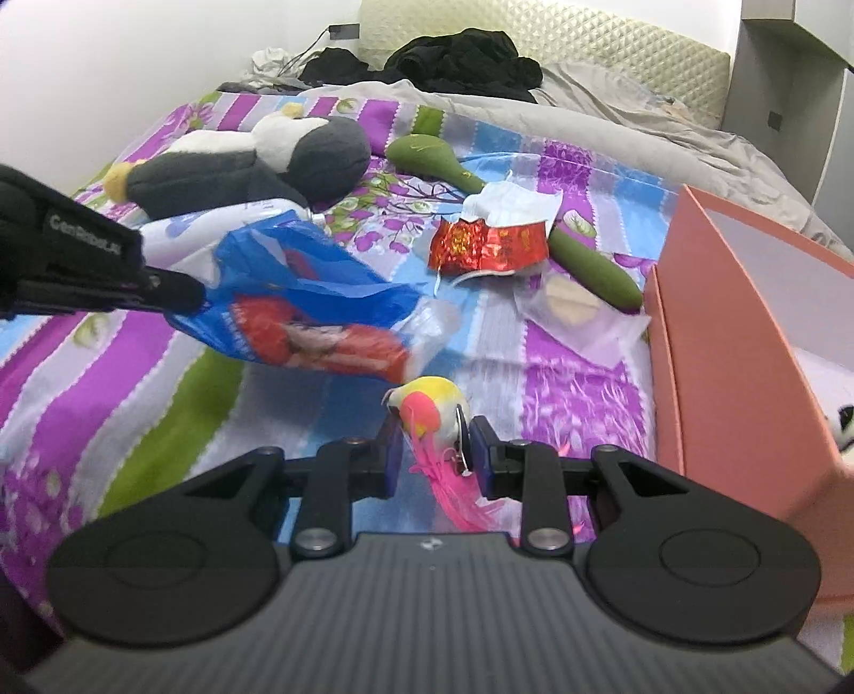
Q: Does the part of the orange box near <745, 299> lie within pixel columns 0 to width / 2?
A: no
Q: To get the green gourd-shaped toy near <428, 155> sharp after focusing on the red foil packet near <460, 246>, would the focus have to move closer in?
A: no
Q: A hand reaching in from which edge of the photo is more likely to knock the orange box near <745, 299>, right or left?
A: right
